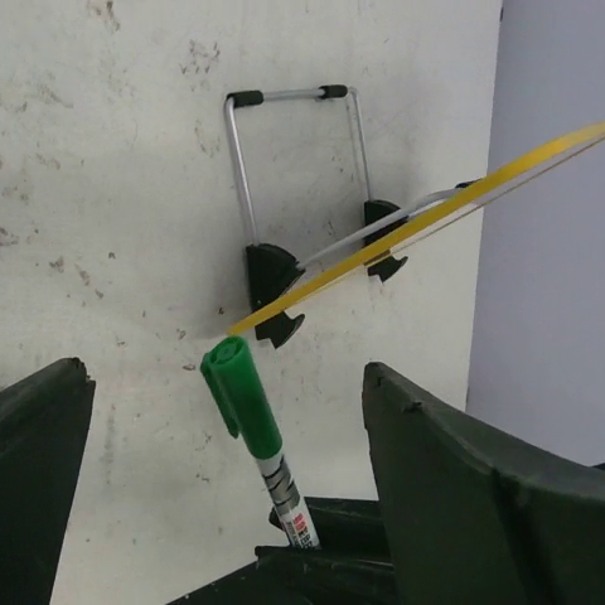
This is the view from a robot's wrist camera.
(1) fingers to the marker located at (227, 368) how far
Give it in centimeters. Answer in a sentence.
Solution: It measures 0.8 cm.
